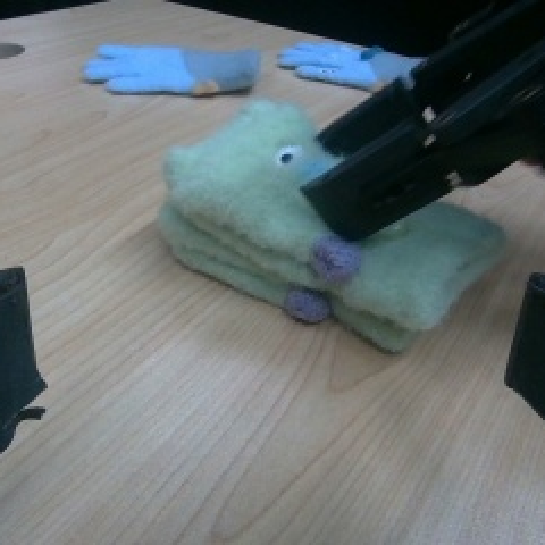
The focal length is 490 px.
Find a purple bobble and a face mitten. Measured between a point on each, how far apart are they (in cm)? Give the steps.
Purple bobble: at (337, 255), depth ≈ 15.8 cm
Face mitten: at (135, 69), depth ≈ 36.2 cm
Offset in the image plane ≈ 17.7 cm
Depth offset = 36.2 - 15.8 = 20.4 cm
Total distance = √(offset in the image plane² + depth offset²) = √(17.7² + 20.4²) = 27.0 cm
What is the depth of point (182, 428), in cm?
14.4
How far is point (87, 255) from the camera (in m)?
0.204
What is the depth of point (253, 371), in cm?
16.1
